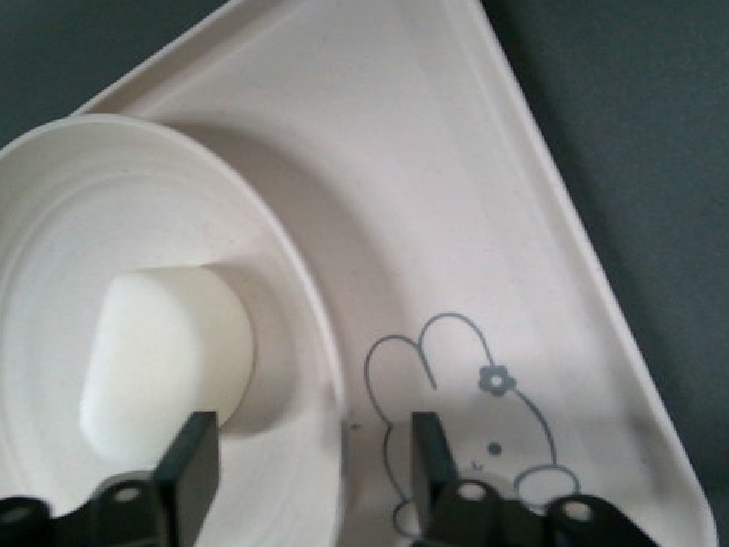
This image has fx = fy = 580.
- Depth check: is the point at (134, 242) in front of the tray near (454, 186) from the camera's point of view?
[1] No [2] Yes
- [1]
